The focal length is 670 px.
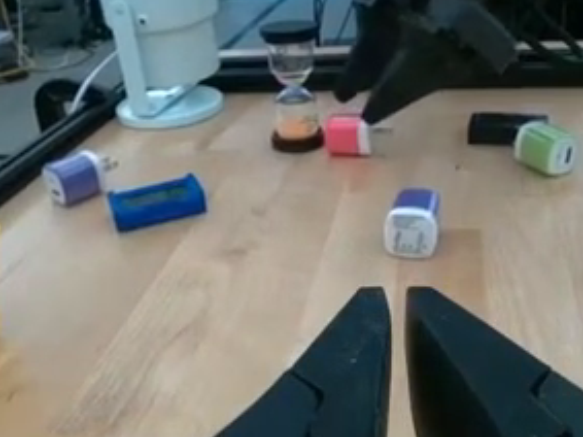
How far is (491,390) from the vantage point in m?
0.07

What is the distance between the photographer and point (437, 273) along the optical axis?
37.2 centimetres

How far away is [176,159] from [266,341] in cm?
25.5

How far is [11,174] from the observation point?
0.52 m

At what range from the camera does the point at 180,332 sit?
1.140 feet

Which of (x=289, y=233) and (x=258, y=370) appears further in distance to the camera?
(x=289, y=233)

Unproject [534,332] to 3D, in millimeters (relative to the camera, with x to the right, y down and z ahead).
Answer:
(118, 55, 319)

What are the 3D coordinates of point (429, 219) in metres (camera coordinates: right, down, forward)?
(0.078, 0.000, 0.375)

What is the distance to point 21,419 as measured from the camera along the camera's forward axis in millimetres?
302

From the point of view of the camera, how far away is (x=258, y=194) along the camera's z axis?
47.9cm

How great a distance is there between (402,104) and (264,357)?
0.21 metres

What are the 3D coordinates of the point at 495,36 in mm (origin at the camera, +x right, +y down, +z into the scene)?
(125, -111, 397)

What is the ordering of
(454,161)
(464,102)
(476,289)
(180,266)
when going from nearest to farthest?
(476,289), (180,266), (454,161), (464,102)

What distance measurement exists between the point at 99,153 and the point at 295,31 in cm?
20.0

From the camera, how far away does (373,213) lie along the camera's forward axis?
441mm

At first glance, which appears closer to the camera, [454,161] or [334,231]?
[334,231]

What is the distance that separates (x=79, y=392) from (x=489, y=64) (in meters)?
0.30

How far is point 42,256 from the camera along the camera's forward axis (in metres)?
0.43

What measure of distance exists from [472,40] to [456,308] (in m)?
0.34

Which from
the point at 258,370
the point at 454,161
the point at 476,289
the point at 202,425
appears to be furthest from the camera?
the point at 454,161

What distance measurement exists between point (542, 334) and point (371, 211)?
156 mm

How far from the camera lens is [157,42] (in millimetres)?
589

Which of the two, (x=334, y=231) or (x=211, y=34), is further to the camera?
(x=211, y=34)
